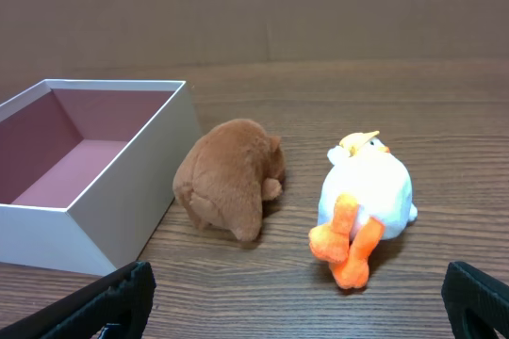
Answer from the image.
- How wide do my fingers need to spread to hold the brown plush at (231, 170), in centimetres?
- Around 8.8 cm across.
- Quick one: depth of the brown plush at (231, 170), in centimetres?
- It's 25.3 cm away.
